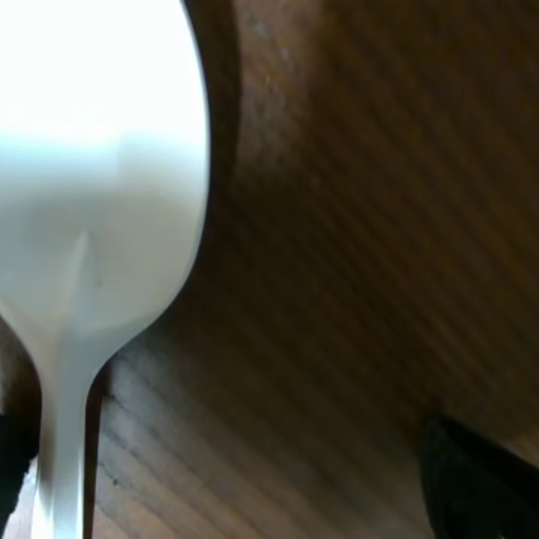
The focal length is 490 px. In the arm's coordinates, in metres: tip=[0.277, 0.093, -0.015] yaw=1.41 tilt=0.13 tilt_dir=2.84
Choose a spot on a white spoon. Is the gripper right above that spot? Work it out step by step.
White spoon: pixel (74, 117)
Where the gripper would land: (210, 434)
Gap right in the image ~ -0.020 m
Gap up in the image ~ 0.062 m
Image right, in the arm's axes = (cos(yaw), sin(yaw)) = (cos(1.41), sin(1.41)) = (0.160, 0.987)
Image up, in the arm's axes = (-sin(yaw), cos(yaw)) = (-0.987, 0.160)
Move = gap right * image right + gap up * image up = -0.020 * (0.160, 0.987) + 0.062 * (-0.987, 0.160) = (-0.064, -0.010) m
New position = tip + move = (0.277, 0.093) + (-0.064, -0.010) = (0.213, 0.083) m
Length of the move = sqrt((-0.064)**2 + (-0.010)**2) = 0.065 m
Lined up (within 0.02 m)? 0.065 >= 0.02, so no
